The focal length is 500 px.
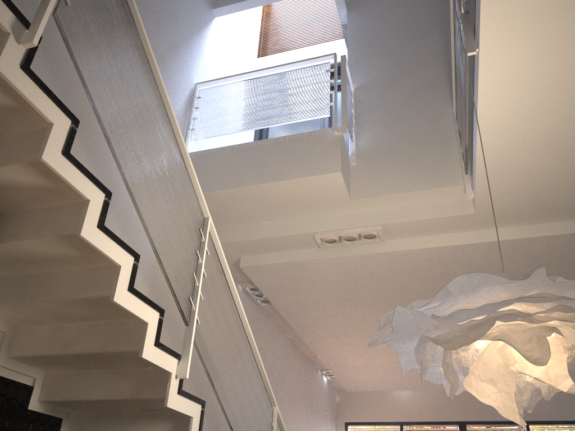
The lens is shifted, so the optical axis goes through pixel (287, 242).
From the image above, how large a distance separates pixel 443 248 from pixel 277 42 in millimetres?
4580

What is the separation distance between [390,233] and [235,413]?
237 cm

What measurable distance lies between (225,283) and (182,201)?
688 millimetres

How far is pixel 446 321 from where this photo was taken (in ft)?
5.68

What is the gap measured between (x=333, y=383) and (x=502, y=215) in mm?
6463

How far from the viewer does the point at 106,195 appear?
2.22 metres

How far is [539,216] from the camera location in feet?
14.4

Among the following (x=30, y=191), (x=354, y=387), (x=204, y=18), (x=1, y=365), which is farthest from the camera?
(x=354, y=387)

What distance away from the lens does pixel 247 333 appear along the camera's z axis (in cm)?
354

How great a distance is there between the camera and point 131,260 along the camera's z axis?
2362mm

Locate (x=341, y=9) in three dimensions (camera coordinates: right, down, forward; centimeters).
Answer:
(65, -280, 596)

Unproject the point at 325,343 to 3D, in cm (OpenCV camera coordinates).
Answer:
(56, 148, 735)

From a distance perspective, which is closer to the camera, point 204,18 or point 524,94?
point 524,94

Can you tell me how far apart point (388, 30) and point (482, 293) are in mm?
4526

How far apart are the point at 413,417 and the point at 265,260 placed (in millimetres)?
6204

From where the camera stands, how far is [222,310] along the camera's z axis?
10.3 feet

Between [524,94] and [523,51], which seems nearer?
[523,51]

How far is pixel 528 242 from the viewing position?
4532 millimetres

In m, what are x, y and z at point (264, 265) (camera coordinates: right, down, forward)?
(-0.24, 0.24, 5.19)

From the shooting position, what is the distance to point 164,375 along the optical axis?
2666 millimetres

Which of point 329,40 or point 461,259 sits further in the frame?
point 329,40

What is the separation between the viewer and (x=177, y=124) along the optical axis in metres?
2.81

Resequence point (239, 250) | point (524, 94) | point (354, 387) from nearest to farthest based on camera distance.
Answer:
point (524, 94) → point (239, 250) → point (354, 387)
